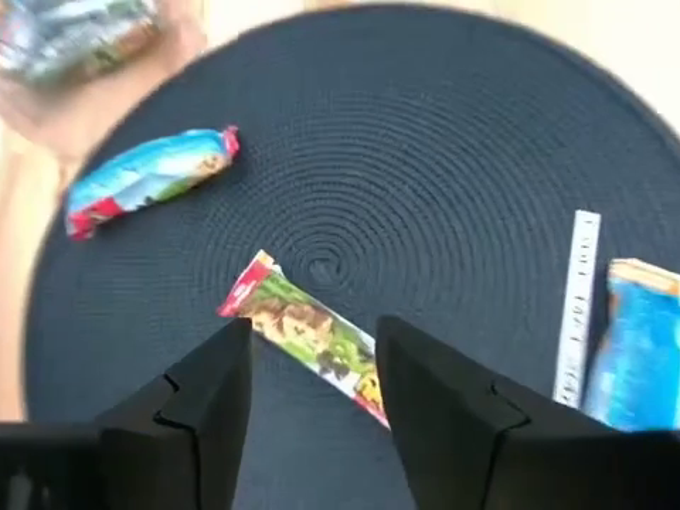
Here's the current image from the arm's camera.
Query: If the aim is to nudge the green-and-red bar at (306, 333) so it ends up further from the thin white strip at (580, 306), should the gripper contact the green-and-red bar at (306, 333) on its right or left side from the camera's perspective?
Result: right
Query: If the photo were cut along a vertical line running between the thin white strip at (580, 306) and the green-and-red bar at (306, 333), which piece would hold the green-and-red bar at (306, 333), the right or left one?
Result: left
